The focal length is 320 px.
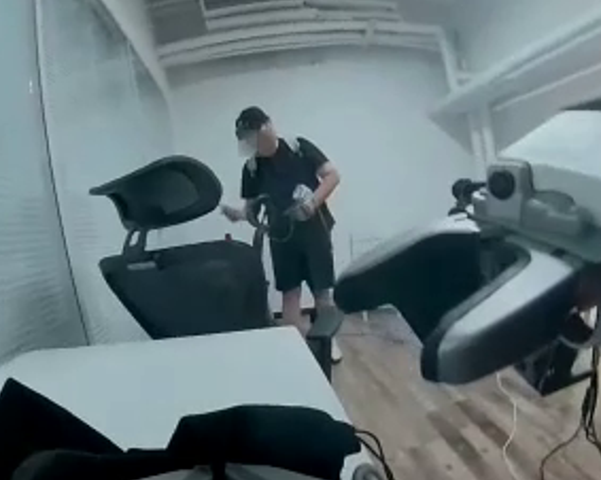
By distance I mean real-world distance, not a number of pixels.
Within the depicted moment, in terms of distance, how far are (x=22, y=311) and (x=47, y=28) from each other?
3.280 feet

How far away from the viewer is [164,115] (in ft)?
8.799

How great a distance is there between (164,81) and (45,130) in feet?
7.966

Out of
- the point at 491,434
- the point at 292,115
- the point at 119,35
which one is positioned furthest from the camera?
the point at 292,115

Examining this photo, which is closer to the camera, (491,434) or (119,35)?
(491,434)

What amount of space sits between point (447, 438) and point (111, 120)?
221.5cm

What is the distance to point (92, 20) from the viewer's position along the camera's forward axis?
1275 millimetres

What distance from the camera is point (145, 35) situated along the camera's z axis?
7.439 ft

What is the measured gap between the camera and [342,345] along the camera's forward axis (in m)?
2.648

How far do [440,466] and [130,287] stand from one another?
141.3 cm

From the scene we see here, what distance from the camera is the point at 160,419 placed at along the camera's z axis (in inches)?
11.13

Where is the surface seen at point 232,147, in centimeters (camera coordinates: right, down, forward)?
(-63.1, -91.7, 309.6)

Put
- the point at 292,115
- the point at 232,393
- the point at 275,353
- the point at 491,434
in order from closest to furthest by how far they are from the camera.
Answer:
the point at 232,393, the point at 275,353, the point at 491,434, the point at 292,115

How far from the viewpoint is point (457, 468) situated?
113.5 cm

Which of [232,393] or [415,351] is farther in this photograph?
[415,351]

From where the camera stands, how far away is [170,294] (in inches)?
29.01

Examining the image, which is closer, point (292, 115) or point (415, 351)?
point (415, 351)

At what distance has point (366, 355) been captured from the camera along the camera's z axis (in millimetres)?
2400

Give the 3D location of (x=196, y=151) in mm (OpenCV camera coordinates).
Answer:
(-974, -887, 3017)

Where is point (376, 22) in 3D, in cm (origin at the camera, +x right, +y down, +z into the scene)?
(81.1, -209.4, 297.9)

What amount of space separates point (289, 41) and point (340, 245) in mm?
2022

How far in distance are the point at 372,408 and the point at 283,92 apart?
9.555 feet

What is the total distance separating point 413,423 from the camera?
149.0 cm
